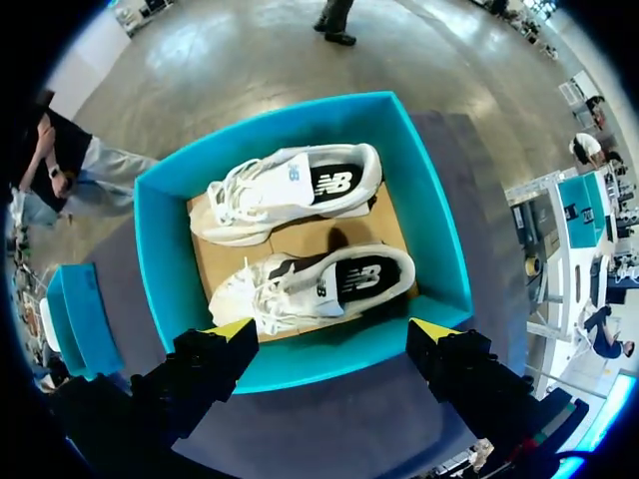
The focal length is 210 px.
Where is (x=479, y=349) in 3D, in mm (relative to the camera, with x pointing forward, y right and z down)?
(62, 59, 42)

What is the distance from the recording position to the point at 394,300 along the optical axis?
32.7 cm

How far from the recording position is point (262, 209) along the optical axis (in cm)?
22.3

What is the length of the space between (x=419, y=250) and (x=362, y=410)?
12.83 inches

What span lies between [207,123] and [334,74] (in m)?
1.020

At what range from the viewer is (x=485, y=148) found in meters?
0.376

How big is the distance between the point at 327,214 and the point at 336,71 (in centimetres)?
160.6

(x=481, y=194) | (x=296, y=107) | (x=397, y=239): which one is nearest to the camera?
(x=296, y=107)

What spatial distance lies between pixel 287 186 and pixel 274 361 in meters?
0.220

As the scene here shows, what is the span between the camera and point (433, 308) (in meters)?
0.256

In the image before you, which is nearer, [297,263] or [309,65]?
[297,263]

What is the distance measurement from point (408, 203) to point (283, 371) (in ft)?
0.903

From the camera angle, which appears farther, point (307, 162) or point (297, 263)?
point (297, 263)

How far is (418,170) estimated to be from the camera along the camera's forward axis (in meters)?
0.228

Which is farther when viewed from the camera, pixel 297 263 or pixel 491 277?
pixel 491 277

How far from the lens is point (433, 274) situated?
10.57 inches

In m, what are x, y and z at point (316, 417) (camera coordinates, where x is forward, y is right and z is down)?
(0.310, -0.034, 0.339)

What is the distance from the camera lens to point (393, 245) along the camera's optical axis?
334 millimetres

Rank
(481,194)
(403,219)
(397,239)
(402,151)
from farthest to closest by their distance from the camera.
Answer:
(481,194), (397,239), (403,219), (402,151)

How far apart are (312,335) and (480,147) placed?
1.792 ft

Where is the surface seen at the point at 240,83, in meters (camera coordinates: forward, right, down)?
(1.160, -0.732, -1.273)

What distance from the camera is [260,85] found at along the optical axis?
1170 mm

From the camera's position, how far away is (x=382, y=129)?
0.267 meters
